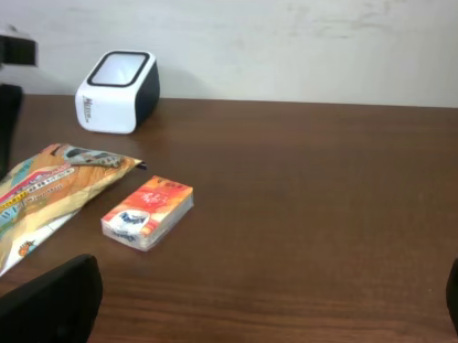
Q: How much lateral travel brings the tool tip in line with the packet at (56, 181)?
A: It comes to 8.3 inches left.
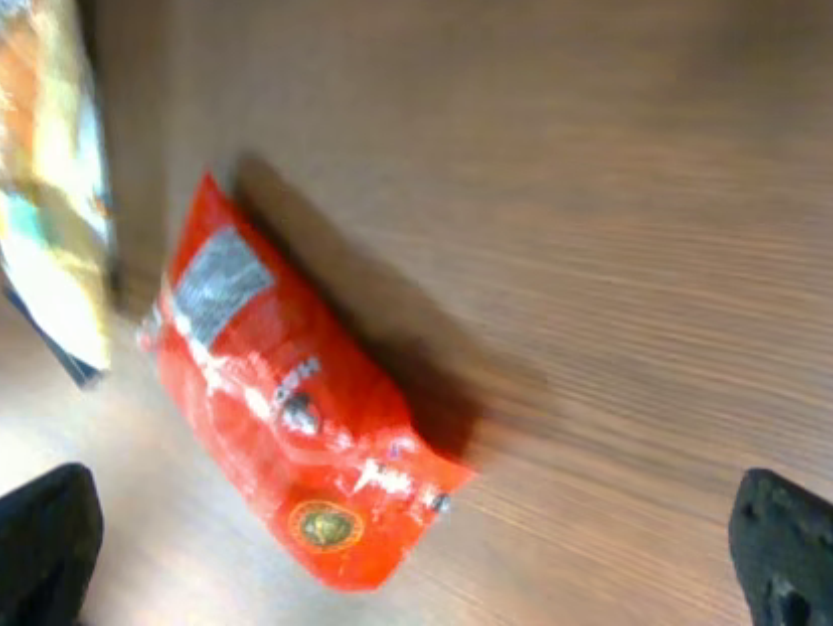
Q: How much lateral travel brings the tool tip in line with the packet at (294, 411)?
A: It comes to 1.7 inches left.
